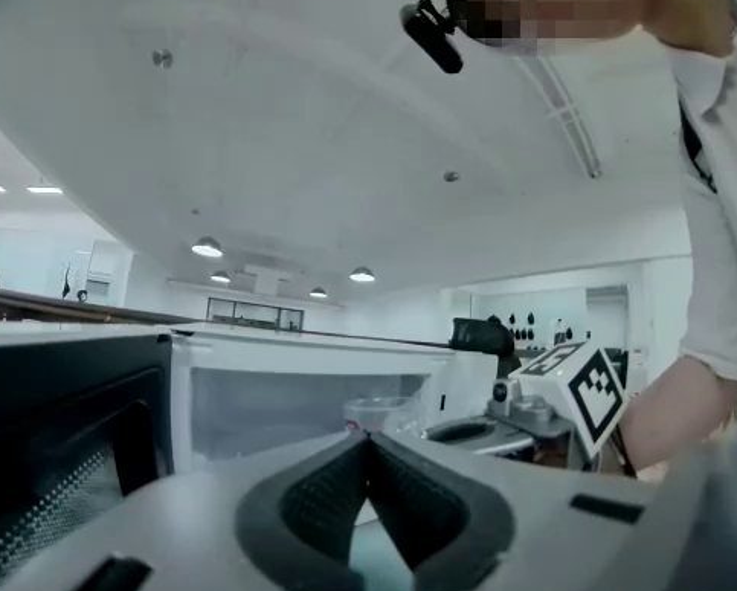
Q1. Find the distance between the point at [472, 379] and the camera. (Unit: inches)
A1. About 12.6 in.

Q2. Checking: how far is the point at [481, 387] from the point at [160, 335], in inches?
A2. About 15.7 in.

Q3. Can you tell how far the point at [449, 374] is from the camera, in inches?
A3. About 12.1 in.

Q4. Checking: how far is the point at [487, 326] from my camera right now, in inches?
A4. About 39.3 in.

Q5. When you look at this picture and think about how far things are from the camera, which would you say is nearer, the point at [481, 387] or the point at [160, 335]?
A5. The point at [160, 335].

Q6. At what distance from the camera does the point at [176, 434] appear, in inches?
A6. About 6.0 in.

